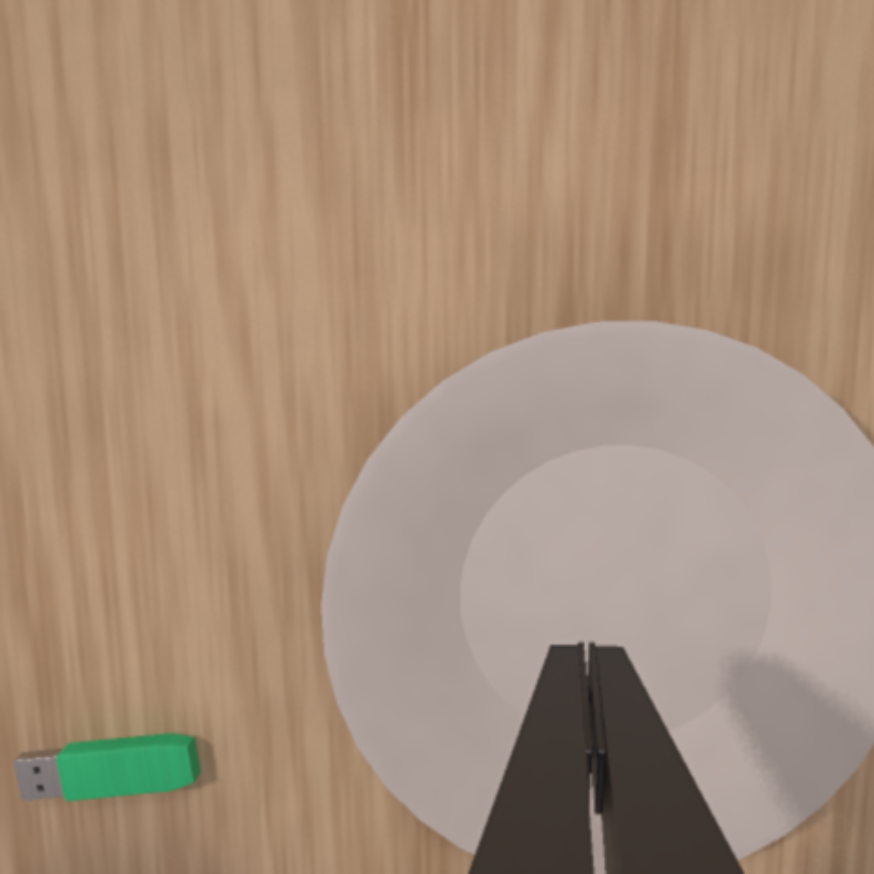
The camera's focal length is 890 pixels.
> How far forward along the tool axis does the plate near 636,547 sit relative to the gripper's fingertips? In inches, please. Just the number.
2.6
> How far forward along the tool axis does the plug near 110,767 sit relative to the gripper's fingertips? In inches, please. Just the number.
2.1
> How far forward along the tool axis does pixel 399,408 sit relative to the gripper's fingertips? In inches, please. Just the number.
2.9
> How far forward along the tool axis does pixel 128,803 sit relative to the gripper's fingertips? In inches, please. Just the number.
2.3
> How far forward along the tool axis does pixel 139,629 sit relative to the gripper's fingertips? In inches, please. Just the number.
2.5
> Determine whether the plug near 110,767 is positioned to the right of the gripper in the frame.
nope
